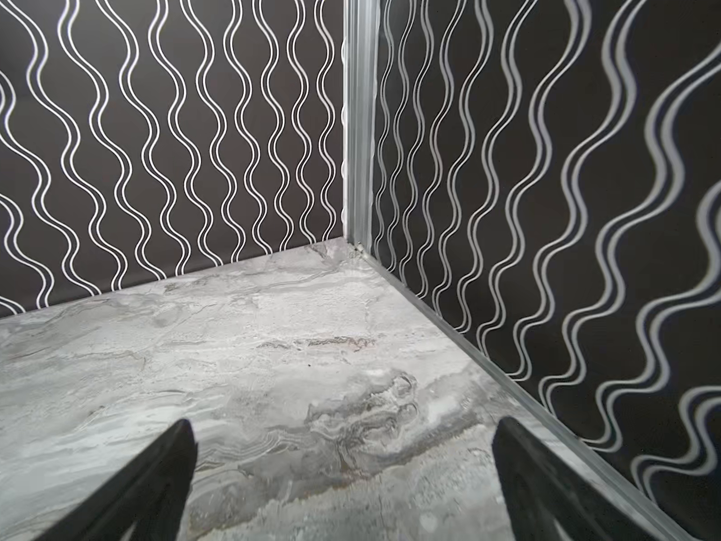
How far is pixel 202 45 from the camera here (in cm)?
36.7

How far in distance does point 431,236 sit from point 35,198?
493 millimetres

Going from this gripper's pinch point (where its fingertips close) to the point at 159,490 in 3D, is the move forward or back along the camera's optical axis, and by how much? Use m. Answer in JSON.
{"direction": "back", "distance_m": 0.020}

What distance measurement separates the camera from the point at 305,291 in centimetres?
40.6

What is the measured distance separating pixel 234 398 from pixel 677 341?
1.116ft

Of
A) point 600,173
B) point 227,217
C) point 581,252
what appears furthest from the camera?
point 227,217

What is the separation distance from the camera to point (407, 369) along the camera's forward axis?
12.07 inches

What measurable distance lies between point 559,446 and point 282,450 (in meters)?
0.214

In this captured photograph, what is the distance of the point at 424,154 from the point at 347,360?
26.1cm

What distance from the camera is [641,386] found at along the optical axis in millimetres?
241

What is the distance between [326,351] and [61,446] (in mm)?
223

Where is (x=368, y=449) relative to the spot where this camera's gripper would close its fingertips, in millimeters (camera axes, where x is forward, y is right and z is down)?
(144, 9, 81)

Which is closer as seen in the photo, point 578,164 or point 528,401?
point 578,164

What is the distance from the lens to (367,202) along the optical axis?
0.545 meters

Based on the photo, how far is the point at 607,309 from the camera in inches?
9.81

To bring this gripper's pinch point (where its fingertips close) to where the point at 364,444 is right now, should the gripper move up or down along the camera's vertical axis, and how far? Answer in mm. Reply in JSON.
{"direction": "down", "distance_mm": 79}

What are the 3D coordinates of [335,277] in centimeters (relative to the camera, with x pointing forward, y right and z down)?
(43.7, -3.8, 0.9)

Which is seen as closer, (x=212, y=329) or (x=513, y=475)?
(x=513, y=475)

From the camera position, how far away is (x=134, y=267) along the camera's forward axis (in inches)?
16.76

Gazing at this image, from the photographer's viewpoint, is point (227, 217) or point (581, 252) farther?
point (227, 217)

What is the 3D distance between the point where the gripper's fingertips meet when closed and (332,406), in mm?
185

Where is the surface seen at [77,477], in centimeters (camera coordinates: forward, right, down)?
(21.1, -20.4, 13.9)

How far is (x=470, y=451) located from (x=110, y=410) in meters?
0.303

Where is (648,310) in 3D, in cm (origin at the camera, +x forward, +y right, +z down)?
(22.5, 20.5, 2.6)

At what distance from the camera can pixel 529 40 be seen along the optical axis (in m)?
0.252

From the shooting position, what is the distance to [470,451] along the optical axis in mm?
243

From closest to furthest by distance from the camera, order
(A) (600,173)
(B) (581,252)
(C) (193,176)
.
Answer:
(A) (600,173) < (B) (581,252) < (C) (193,176)
